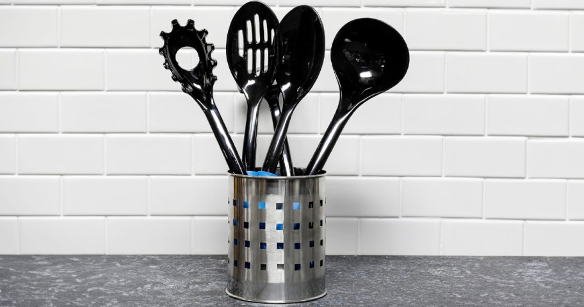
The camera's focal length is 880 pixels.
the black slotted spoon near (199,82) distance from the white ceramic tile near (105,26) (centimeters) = 24.9
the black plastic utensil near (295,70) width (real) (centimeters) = 5.3
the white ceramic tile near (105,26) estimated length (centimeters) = 13.4
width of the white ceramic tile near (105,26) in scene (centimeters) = 6.1
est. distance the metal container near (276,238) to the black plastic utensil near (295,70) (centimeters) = 23.9
